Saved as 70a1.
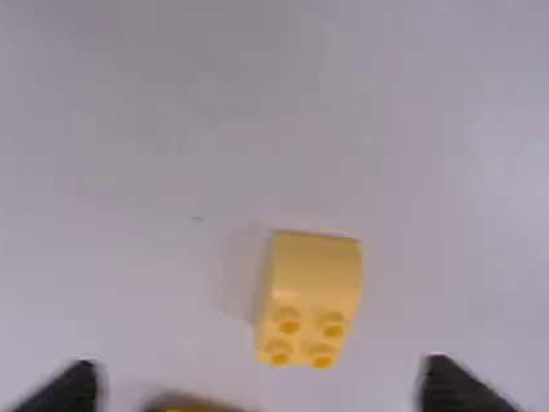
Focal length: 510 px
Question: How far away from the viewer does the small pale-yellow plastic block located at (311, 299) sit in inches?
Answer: Close to 6.7 inches.

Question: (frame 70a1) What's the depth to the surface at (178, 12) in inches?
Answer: 5.3 inches or so.

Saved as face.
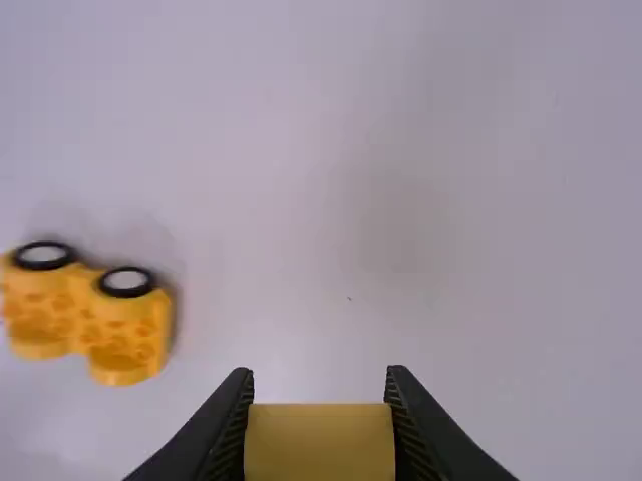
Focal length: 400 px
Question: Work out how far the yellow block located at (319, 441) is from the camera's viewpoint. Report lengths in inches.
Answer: 3.4 inches from the camera.

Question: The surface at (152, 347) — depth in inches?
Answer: About 8.4 inches from the camera.

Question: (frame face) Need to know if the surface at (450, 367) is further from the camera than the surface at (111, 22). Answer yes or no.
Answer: yes

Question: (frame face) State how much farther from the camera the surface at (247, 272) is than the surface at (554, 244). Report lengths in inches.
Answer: Something like 1.3 inches.

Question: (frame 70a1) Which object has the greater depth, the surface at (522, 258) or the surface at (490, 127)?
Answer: The surface at (522, 258) is the more distant one.

